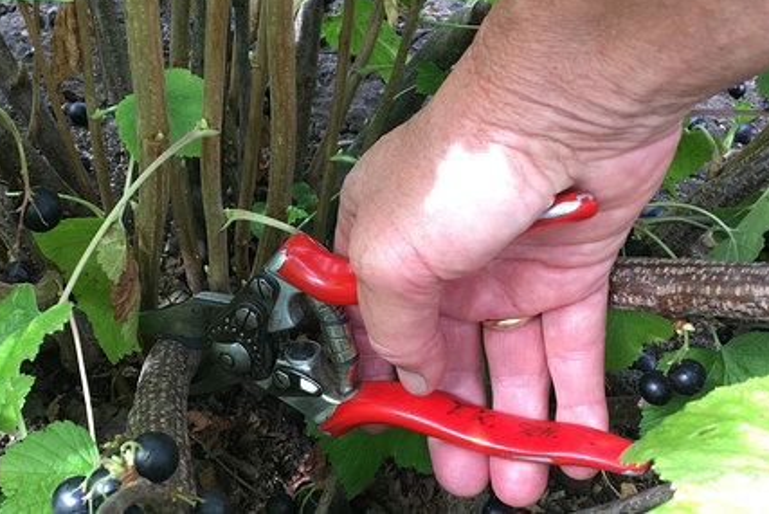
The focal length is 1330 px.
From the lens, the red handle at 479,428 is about 53 cm away.
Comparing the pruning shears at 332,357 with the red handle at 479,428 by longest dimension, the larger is the pruning shears.
